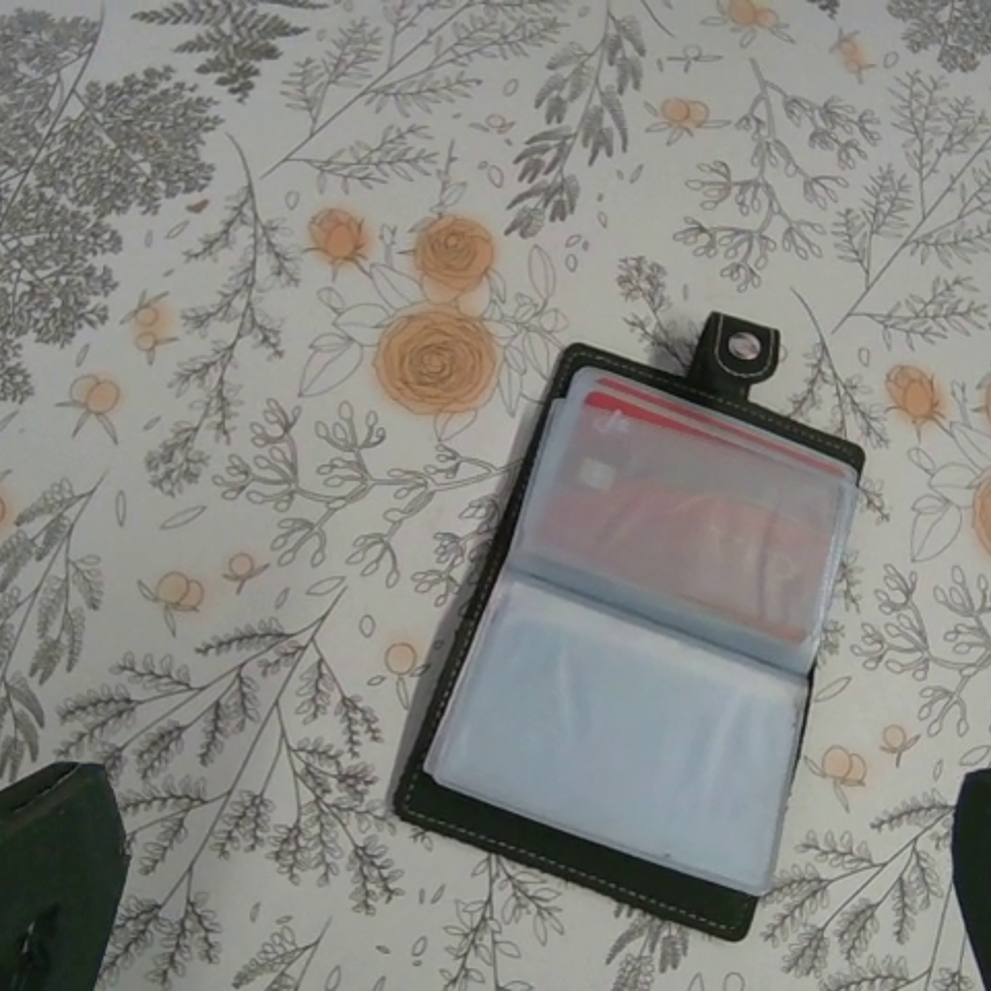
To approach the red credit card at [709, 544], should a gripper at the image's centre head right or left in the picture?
right

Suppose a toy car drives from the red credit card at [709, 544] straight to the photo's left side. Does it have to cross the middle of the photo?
yes

